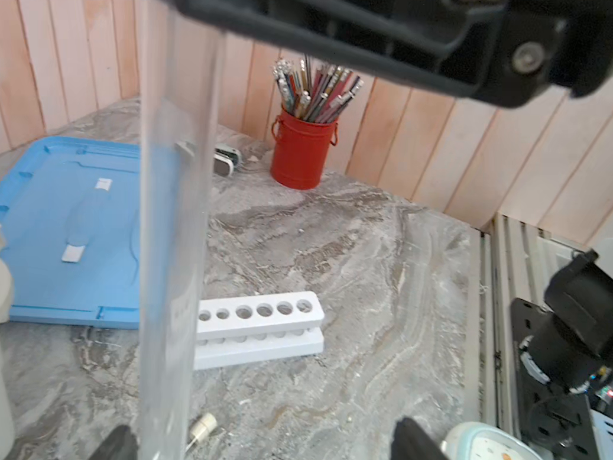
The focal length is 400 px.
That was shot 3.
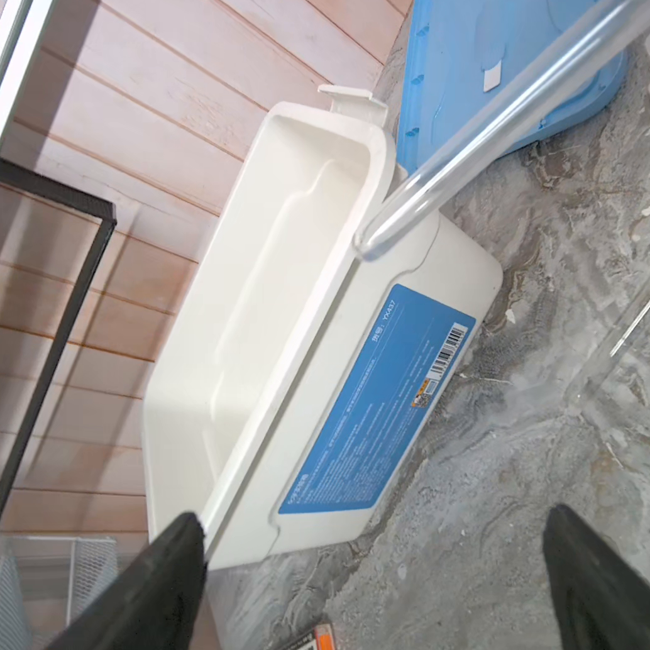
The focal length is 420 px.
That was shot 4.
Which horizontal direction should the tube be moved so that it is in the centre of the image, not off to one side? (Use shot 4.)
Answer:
left
